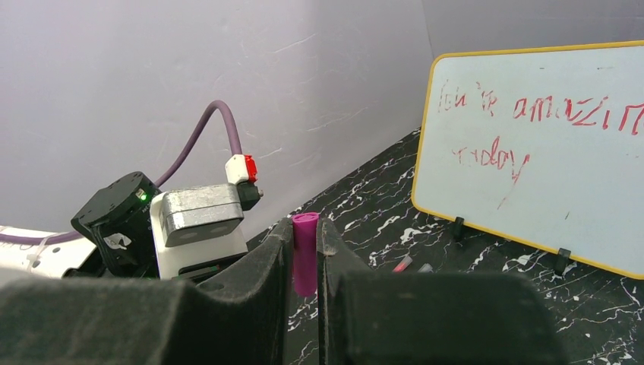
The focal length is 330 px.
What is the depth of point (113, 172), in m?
0.629
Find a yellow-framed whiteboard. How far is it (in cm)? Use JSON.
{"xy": [547, 145], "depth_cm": 45.7}
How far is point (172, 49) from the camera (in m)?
0.584
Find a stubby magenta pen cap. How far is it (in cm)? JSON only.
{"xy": [306, 229], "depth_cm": 14.2}
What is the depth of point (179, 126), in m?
0.644
